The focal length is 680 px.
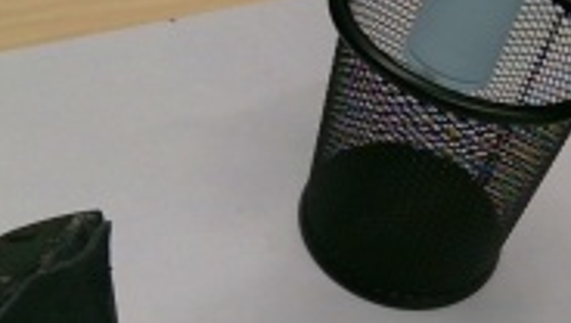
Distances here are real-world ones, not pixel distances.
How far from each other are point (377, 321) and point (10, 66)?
0.19 m

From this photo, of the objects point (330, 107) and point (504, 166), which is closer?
point (504, 166)

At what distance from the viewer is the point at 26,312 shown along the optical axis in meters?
0.07

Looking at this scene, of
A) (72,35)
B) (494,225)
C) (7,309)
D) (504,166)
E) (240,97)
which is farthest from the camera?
(72,35)

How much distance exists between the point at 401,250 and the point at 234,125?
0.11m

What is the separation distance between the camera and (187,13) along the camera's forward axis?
397 millimetres

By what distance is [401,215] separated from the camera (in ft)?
0.71

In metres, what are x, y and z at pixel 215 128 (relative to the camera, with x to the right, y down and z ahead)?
(-0.029, -0.013, 0.302)

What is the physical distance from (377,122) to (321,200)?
5.5 centimetres

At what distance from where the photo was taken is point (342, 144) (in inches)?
8.64

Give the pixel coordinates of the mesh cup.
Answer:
[442, 156]

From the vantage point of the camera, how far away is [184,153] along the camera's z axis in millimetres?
290

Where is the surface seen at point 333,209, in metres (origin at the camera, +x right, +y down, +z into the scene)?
(0.017, 0.017, 0.238)

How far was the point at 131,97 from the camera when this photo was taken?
1.020 ft

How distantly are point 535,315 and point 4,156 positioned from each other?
0.21m

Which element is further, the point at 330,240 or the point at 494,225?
the point at 330,240

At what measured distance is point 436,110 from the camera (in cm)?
18.0

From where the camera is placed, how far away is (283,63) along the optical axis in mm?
339
